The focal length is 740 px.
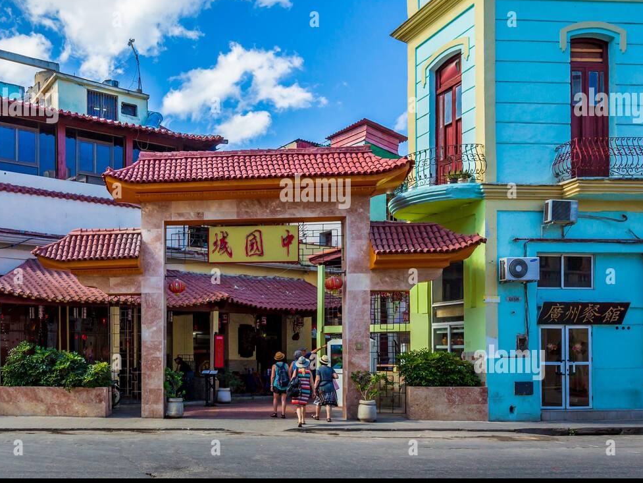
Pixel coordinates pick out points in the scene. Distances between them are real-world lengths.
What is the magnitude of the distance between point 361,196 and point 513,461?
7.66m

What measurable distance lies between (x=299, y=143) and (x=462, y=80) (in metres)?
14.3

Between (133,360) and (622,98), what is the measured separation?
15717mm

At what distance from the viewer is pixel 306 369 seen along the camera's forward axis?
52.6ft

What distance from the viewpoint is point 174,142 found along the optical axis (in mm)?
26916

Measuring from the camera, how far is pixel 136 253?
54.7ft

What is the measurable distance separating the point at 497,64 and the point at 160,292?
370 inches

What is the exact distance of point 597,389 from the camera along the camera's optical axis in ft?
55.8

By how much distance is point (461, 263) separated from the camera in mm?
18598

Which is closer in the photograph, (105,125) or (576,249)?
(576,249)

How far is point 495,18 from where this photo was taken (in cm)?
1715

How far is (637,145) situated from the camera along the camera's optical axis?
17151mm

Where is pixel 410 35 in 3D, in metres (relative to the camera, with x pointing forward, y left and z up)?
(20.19, -2.44, 5.65)

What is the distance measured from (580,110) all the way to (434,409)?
772 centimetres

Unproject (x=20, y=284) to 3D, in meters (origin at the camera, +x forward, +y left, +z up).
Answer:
(19.28, 7.86, -1.11)

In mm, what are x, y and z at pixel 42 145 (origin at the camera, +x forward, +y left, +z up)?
(23648, 8971, 3089)

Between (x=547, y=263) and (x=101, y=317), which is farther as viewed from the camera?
(x=101, y=317)

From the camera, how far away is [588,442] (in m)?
13.6

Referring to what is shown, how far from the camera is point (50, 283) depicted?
2022 cm

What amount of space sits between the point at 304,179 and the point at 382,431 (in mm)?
5627
